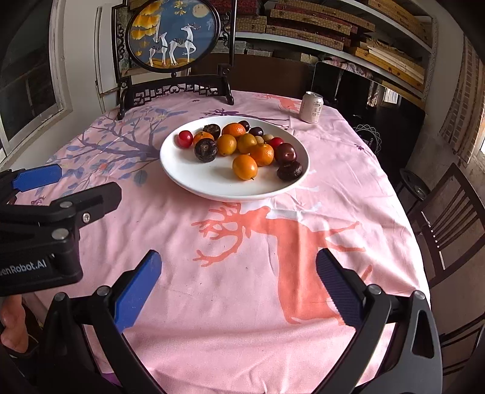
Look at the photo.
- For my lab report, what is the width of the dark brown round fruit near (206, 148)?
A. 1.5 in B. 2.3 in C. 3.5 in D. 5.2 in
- A. 1.5 in
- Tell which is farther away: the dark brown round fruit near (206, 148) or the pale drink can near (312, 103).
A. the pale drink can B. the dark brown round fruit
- A. the pale drink can
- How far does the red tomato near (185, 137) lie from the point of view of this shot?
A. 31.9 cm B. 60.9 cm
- A. 31.9 cm
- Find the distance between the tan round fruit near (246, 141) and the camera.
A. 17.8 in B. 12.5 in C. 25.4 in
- B. 12.5 in
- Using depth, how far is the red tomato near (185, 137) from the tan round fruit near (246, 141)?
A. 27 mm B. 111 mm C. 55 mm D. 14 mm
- B. 111 mm
